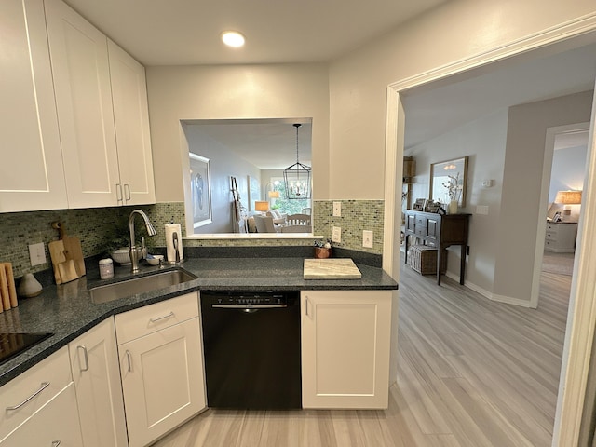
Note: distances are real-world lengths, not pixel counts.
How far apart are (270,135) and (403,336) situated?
3.55 m

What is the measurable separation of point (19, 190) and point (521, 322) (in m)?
4.11

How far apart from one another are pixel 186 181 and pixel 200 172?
198 centimetres

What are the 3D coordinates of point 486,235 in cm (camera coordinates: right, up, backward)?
(252, -16, -336)

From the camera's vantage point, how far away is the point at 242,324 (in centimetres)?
151

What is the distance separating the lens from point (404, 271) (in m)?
4.52

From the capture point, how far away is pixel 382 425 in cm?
155

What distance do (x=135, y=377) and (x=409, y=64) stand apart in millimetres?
2312

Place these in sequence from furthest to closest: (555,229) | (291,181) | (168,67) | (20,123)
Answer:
1. (291,181)
2. (555,229)
3. (168,67)
4. (20,123)

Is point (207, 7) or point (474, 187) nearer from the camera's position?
point (207, 7)

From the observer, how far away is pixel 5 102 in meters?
1.01

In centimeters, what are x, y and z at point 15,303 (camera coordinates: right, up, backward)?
(-133, -38, -118)

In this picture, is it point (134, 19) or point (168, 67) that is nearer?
point (134, 19)

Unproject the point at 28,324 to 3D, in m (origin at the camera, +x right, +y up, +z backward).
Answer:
(-1.11, -0.42, -1.04)

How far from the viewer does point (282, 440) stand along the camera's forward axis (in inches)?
57.4

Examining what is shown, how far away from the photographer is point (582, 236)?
107cm

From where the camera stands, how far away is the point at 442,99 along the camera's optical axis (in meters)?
2.77

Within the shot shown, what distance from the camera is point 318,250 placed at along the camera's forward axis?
1.93 m

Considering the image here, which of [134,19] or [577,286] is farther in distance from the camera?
[134,19]

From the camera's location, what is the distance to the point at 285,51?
171 centimetres

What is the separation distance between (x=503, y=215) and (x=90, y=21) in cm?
422

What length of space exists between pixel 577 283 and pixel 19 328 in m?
2.33

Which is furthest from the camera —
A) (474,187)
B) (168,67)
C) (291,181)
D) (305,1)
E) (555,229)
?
(291,181)
